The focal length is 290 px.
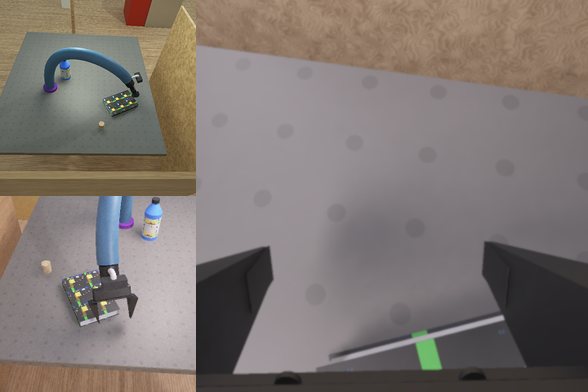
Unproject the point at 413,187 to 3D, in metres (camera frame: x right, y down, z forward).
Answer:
(0.012, -0.005, 0.167)

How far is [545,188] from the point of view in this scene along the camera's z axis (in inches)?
6.57

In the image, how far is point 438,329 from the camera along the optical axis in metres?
0.144

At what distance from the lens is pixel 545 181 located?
0.552ft

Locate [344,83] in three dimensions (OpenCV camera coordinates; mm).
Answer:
(-31, -73, 188)

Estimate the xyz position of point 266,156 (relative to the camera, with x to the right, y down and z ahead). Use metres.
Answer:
(-0.076, -0.023, 0.172)

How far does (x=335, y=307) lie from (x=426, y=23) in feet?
1.582

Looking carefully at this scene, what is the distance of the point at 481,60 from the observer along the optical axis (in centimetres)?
53.5

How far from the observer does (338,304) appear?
5.82 inches

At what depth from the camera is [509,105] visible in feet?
0.600

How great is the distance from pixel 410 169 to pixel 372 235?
44 mm

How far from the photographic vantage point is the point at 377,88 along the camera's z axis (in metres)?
0.187

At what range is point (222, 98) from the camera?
0.185 metres

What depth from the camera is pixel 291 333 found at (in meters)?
0.143

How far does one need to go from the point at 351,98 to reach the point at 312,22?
0.430 m

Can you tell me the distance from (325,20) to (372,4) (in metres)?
0.099

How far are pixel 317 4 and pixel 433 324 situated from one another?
0.526m

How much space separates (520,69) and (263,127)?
50.9 cm
